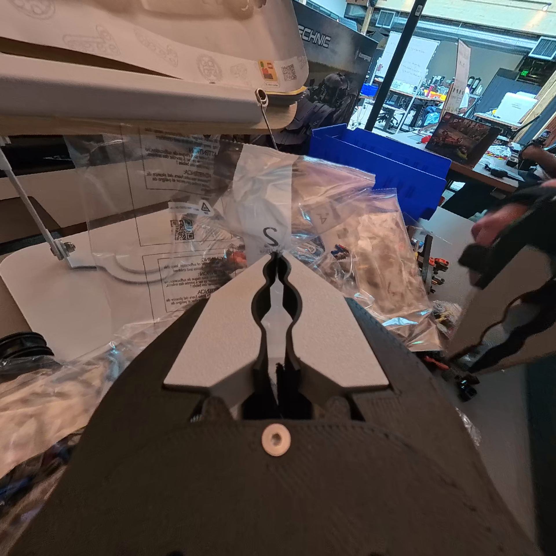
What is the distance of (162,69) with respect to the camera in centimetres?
14.7

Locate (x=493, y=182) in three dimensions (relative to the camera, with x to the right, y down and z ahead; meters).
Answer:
(1.141, -0.509, 1.236)

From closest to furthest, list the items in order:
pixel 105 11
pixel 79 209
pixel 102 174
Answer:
pixel 105 11, pixel 102 174, pixel 79 209

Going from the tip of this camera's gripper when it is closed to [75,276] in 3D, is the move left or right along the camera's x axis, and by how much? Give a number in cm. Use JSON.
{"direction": "left", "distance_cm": 20.7}

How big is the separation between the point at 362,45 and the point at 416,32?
7012 millimetres

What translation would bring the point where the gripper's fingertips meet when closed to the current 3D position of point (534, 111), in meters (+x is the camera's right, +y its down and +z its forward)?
(5.103, -3.286, 4.485)

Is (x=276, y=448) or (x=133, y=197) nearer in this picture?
(x=276, y=448)

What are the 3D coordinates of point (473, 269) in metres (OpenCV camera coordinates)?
(0.164, -0.007, 0.195)

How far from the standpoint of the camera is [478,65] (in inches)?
185.24

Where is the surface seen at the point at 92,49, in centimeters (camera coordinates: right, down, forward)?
(-9.7, -11.9, 12.2)

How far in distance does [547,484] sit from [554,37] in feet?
25.332

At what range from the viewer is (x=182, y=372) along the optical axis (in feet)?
0.219

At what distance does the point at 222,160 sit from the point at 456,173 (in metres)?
1.767

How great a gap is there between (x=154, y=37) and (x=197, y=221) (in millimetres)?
113

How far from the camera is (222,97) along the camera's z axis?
16.6cm

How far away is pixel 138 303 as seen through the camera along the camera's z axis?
231 mm

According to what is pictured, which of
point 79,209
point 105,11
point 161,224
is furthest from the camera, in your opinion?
point 79,209

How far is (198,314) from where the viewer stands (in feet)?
0.286

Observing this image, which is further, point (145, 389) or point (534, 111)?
point (534, 111)

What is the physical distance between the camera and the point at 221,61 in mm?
177

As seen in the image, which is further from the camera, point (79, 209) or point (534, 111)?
point (534, 111)

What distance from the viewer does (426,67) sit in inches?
161.89

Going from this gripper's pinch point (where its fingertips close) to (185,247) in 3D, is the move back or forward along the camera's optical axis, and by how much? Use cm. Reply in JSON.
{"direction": "forward", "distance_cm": 3.4}

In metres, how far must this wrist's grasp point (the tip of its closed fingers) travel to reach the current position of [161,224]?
0.109

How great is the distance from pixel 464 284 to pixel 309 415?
348 millimetres

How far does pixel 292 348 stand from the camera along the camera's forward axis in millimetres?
73

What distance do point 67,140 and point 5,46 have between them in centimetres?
8.4
